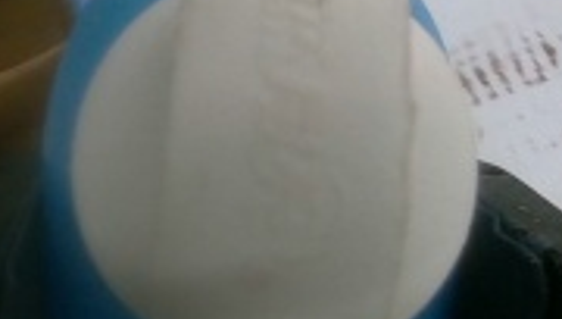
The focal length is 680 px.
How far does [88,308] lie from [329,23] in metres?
0.05

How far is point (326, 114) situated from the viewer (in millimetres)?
69

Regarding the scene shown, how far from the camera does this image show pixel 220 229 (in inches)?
2.72

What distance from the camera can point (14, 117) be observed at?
13.06 inches

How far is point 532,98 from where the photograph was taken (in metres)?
0.46

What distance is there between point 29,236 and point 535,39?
0.43 m

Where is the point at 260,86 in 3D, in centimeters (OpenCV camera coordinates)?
(-0.2, -0.7, 6.9)

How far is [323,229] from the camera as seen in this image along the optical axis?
7.0 cm

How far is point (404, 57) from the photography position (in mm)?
71

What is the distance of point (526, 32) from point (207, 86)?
0.43 meters

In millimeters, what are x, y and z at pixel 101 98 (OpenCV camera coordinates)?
(-20, -7, 73)

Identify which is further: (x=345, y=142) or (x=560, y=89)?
(x=560, y=89)

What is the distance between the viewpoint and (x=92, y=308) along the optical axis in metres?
0.08

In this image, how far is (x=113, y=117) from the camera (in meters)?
0.07

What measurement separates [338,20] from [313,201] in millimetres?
18

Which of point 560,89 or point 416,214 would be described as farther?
point 560,89

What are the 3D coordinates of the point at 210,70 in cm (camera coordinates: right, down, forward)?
(-0.7, -0.9, 6.8)

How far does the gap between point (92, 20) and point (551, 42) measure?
42.1 cm

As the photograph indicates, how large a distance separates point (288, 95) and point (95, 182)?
0.075ft

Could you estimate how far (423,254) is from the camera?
77 mm
